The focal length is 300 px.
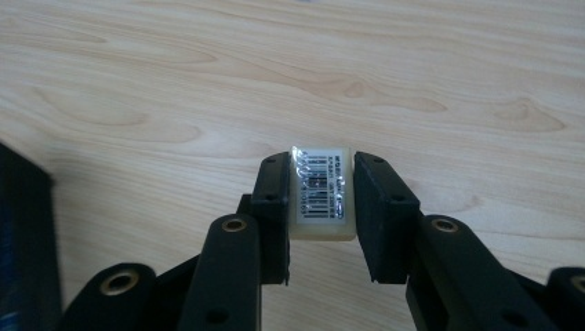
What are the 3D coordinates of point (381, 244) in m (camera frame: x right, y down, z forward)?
(0.023, 0.021, 0.077)

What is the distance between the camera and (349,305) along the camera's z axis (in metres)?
0.142

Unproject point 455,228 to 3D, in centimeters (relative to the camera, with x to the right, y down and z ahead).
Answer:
(3.9, 1.5, 7.1)

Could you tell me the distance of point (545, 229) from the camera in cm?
15.2

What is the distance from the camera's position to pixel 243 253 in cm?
6.3

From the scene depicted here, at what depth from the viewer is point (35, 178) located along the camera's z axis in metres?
0.171

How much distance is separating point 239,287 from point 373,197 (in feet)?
0.147

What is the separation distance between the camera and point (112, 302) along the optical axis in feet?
0.174

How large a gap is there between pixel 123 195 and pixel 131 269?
133 mm

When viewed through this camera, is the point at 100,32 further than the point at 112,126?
Yes

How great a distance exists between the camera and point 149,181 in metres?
0.179

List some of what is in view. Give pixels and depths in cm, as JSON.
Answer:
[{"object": "small white eraser", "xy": [320, 197], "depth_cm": 10.2}]

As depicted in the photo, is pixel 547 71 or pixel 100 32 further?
pixel 100 32

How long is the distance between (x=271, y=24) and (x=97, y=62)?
138mm

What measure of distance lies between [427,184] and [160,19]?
0.241m

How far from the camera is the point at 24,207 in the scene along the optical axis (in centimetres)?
14.9

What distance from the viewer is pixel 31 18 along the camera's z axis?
26.0cm

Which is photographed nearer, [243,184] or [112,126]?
[243,184]
